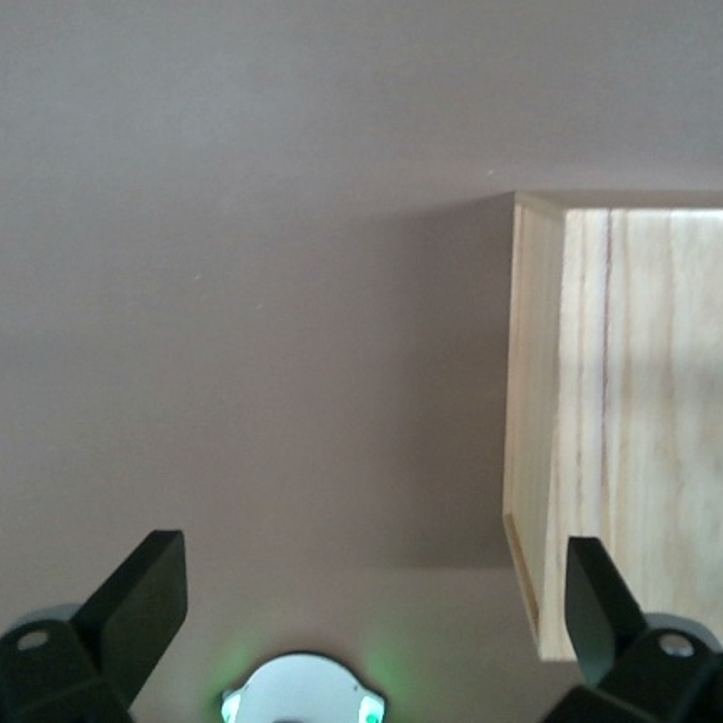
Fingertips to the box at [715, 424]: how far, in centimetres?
35.9 cm.

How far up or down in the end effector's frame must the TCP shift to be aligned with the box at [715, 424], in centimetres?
2.9 cm down.

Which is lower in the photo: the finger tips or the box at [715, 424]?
The finger tips.

